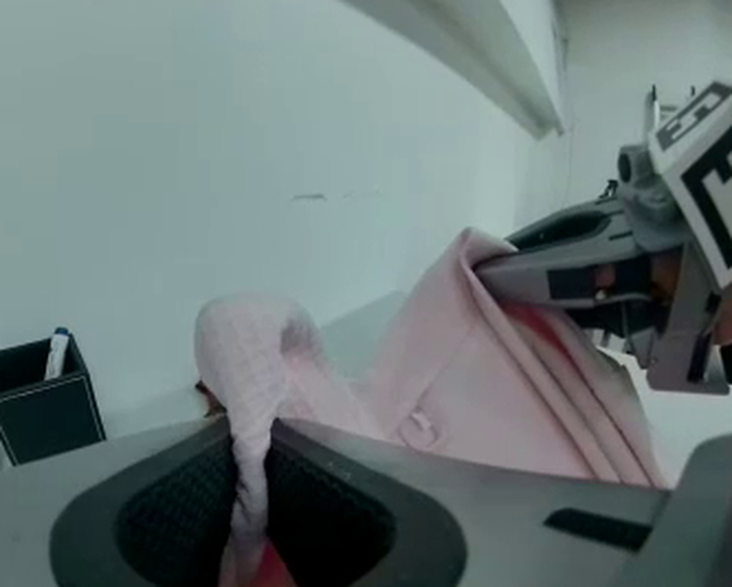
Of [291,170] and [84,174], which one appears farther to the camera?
[291,170]

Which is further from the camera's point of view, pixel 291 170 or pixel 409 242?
pixel 409 242

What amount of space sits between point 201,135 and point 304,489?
1.216 ft

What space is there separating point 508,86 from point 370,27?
1.258m

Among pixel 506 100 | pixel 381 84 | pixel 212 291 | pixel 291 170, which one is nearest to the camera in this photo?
pixel 212 291

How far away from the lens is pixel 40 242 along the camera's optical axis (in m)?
0.202

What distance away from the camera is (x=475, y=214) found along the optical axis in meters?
1.252

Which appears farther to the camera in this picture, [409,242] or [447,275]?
[409,242]

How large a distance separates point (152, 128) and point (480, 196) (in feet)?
3.920

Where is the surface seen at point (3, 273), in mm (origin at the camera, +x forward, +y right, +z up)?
(178, -313, 10)

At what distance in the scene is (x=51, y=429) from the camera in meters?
0.181

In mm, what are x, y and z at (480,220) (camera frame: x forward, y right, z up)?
(1314, 444, 267)

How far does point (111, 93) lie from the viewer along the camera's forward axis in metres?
0.220

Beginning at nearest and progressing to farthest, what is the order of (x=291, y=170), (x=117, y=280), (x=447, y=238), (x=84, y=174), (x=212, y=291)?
(x=84, y=174) < (x=117, y=280) < (x=212, y=291) < (x=291, y=170) < (x=447, y=238)

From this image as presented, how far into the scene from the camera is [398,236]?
0.770 m

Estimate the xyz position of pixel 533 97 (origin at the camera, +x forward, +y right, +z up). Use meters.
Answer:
(1.738, 1.002, 1.036)

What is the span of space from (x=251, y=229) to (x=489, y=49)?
1.164 metres

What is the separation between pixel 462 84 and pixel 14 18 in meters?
1.103

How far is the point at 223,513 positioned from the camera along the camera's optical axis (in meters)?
0.089

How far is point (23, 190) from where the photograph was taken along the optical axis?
176 mm

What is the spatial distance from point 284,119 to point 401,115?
348 millimetres

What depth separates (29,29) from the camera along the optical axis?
0.135 m

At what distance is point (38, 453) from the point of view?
174 mm
